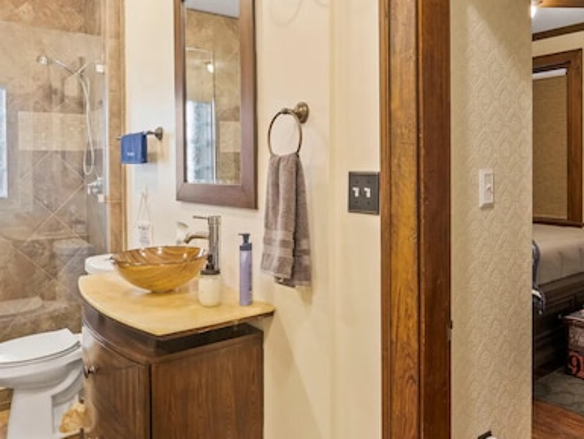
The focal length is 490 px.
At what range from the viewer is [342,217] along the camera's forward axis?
59.7 inches

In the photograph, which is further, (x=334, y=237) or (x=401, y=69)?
(x=334, y=237)

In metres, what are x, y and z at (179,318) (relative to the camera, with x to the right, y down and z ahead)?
(-0.37, 0.32, 1.65)

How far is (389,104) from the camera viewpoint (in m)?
1.33

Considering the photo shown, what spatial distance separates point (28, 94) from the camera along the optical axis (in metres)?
3.13

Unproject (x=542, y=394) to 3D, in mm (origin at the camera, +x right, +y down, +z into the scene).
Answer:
(1384, 958, 2879)

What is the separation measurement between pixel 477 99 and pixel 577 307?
233 cm

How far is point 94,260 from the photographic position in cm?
289

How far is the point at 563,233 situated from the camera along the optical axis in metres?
3.87

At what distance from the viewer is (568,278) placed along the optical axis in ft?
10.9

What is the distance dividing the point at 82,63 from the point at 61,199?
3.05ft

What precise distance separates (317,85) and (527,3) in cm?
87

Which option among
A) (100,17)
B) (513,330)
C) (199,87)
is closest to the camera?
(513,330)

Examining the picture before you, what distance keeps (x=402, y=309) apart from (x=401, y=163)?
1.27ft

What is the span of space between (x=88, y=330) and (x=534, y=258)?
246cm

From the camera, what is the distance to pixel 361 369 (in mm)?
1494

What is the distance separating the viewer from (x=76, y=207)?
10.8 feet

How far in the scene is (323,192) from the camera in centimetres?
156

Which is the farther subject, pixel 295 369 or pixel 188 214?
pixel 188 214

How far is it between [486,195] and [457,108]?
0.31 metres

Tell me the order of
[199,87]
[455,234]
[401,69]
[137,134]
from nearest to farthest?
[401,69] → [455,234] → [199,87] → [137,134]

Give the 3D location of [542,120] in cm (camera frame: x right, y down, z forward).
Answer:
(253, -101, 503)

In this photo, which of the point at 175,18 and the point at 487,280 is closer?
the point at 487,280
